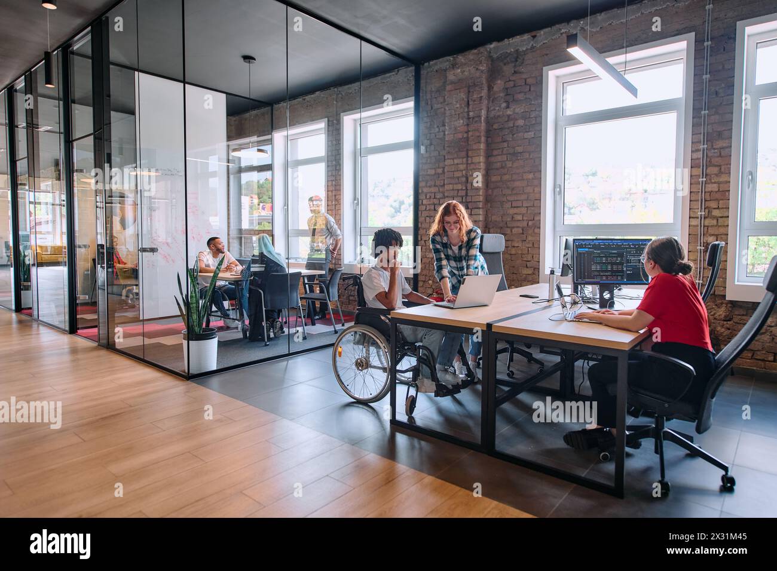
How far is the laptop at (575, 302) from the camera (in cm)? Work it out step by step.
Edges: (555, 286), (595, 311)
True size ≈ 30.3 cm
Size in pixels = √((595 - 555)² + (311 - 286)²) = 47 px
Focal length ≈ 480 px
Distance = focal length × true size / size in pixels = 480 × 30.3 / 47 = 309.4 cm
